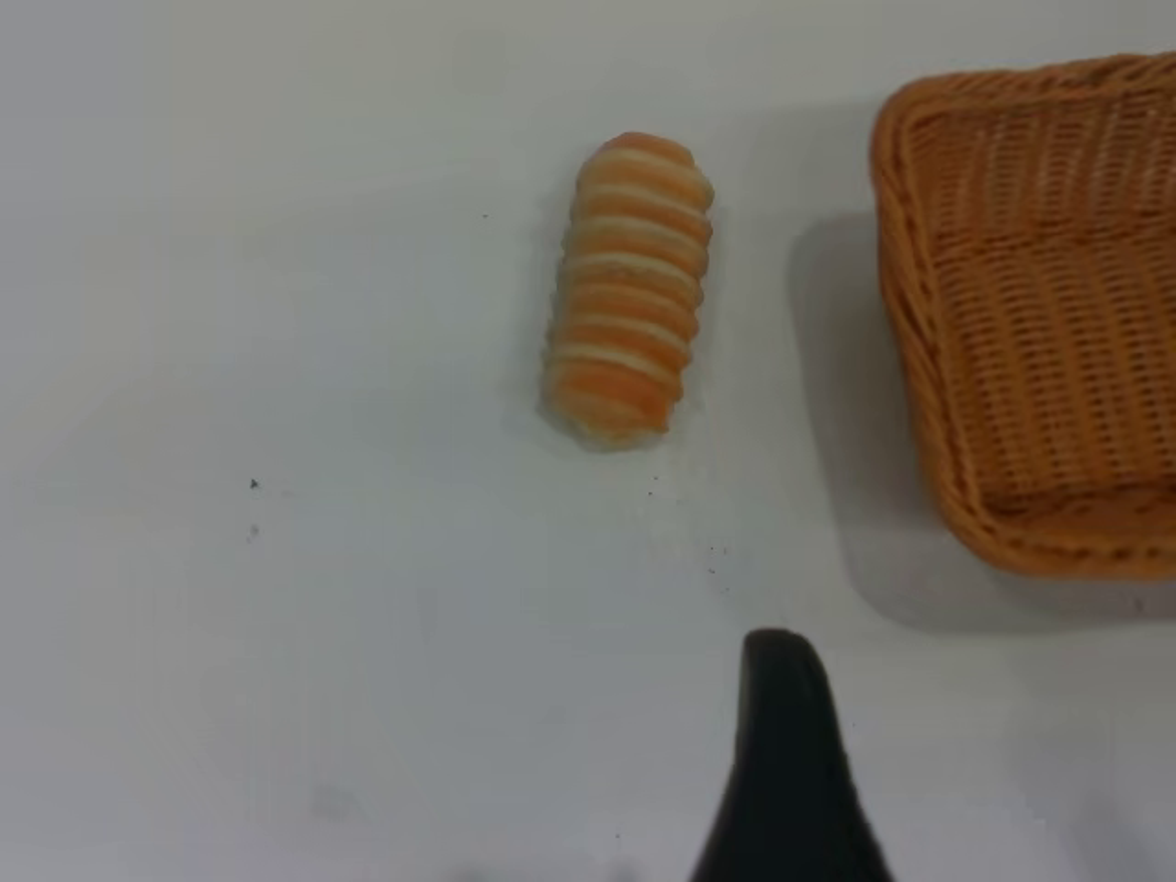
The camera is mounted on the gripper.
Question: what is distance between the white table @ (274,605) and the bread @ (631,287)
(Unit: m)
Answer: That's roughly 0.196m.

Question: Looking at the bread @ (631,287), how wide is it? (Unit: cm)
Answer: Close to 6.5cm.

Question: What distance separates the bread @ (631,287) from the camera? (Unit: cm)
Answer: 47.6cm.

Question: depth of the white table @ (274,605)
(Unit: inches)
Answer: 17.8in or so.

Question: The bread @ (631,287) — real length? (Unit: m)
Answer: Maybe 0.147m.

